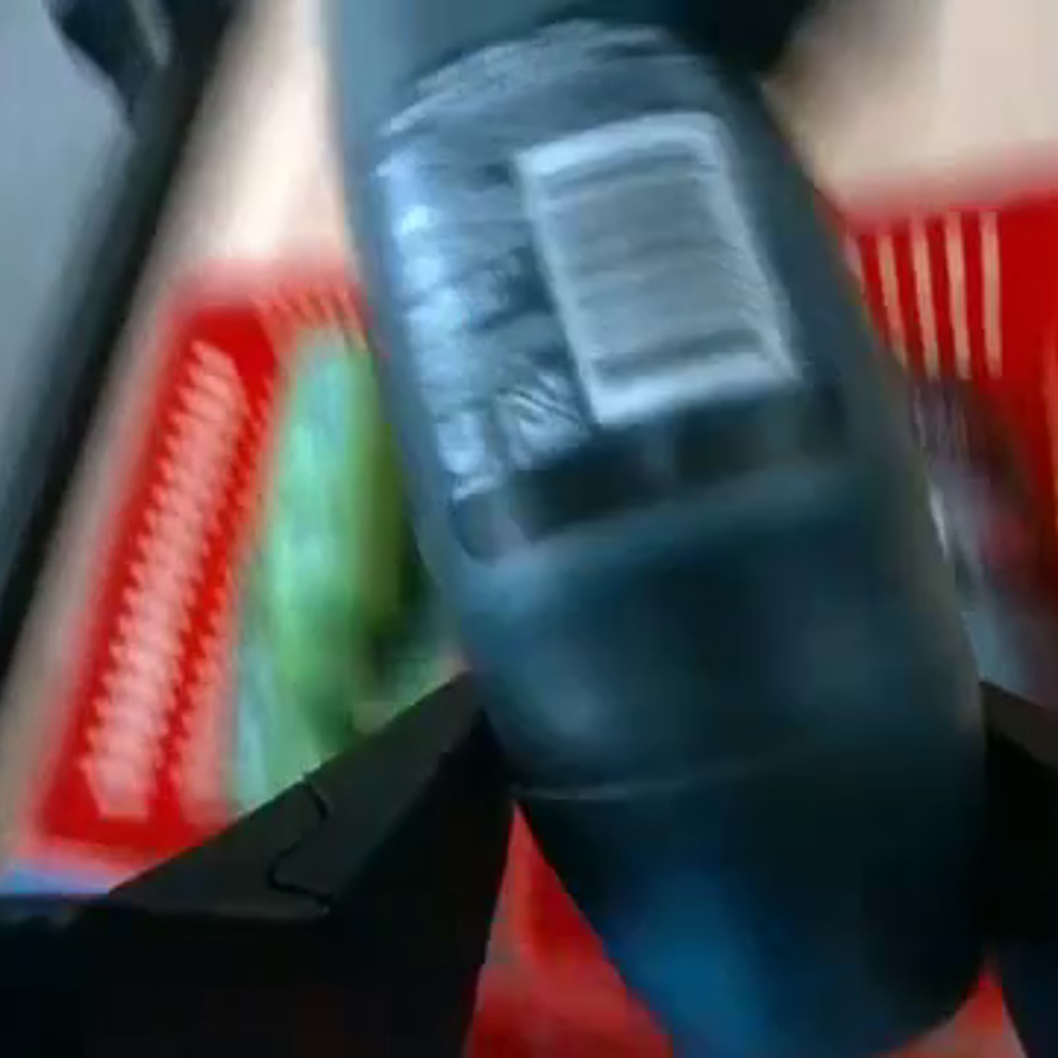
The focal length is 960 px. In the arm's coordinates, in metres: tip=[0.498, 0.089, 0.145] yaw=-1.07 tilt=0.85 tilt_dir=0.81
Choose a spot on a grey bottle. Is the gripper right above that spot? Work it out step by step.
Grey bottle: at (671, 504)
Where the gripper would land: (722, 704)
Offset right in the image ≈ 0.007 m (as if seen from straight overhead; perspective puts the point's pixel left of the landing spot)
Offset up in the image ≈ 0.004 m
Image right, in the arm's axes = (cos(yaw), sin(yaw)) = (cos(-1.07), sin(-1.07)) = (0.480, -0.877)
Image up, in the arm's axes = (-sin(yaw), cos(yaw)) = (0.877, 0.480)
Move = offset right * image right + offset up * image up = 0.007 * (0.480, -0.877) + 0.004 * (0.877, 0.480) = (0.007, -0.004) m
New position = tip + move = (0.498, 0.089) + (0.007, -0.004) = (0.505, 0.085) m
Distance to move = sqrt(0.007^2 + (-0.004)^2) = 0.008 m
Lined up (within 0.02 m)? 0.008 < 0.02, so yes
